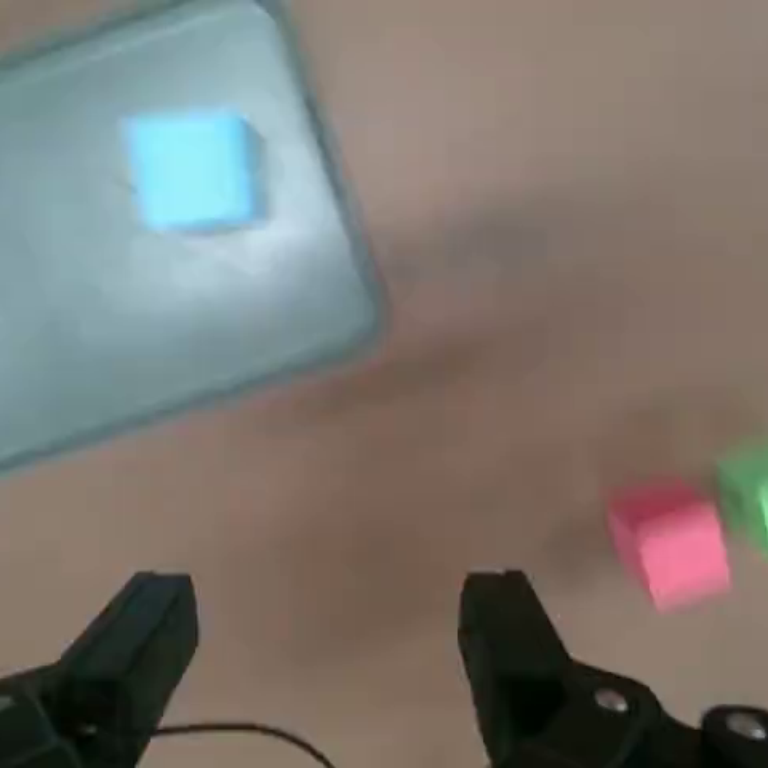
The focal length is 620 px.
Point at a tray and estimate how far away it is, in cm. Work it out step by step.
Position in the image: (48, 320)
Opposite edges: (29, 50), (154, 420)
Size in the image = sqrt((154 - 29)^2 + (420 - 50)^2) = 391 px
Actual size ≈ 25.1 cm
Depth = focal length * actual size / size in the image = 620 * 25.1 / 391 = 39.8 cm
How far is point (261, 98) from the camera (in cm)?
39.9
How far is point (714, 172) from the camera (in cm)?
42.5
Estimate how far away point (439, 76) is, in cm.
40.0
